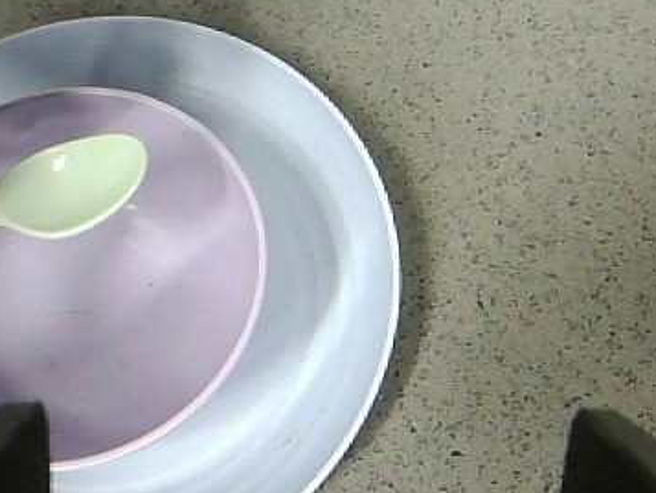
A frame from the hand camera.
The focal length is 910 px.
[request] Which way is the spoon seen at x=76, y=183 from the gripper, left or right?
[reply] Left.
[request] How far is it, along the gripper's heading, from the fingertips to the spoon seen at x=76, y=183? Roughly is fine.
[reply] About 17cm.
